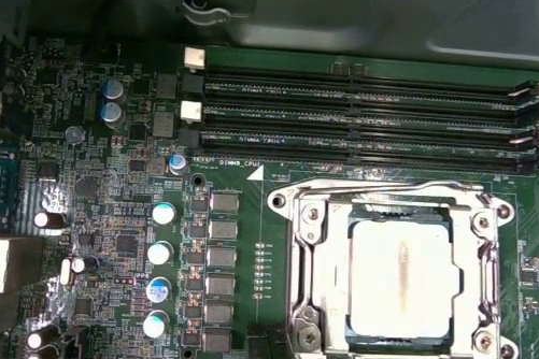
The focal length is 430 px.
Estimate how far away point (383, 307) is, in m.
0.160
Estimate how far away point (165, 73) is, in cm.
17.3
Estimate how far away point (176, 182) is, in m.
0.168
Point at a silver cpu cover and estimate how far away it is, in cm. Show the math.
Pixel: (394, 292)
Endpoints: (289, 277), (498, 277)
Size in the image = 498 − 289 = 209 px
Real size ≈ 8.2 cm
Distance from the camera = focal length × real size ÷ size in the image = 430 × 8.2 ÷ 209 = 16.9 cm
